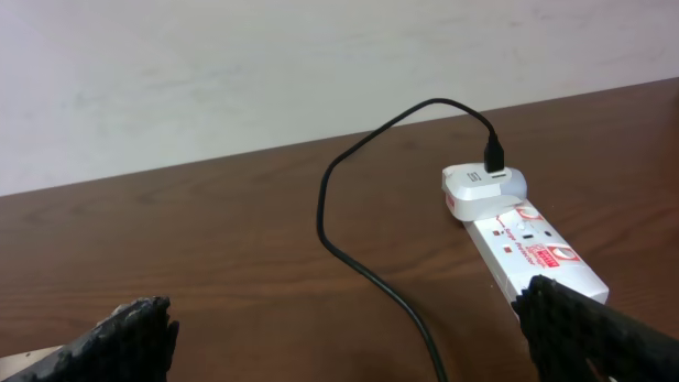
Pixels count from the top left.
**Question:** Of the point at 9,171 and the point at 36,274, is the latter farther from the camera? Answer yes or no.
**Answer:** no

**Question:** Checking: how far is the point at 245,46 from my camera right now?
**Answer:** approx. 54.0 centimeters

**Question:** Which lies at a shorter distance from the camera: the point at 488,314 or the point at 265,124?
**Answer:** the point at 488,314

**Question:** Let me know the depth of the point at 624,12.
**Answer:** approx. 53.1 centimeters

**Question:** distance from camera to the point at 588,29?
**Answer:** approx. 54.1 centimeters

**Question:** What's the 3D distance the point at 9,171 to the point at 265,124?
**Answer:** approx. 48.4 centimeters

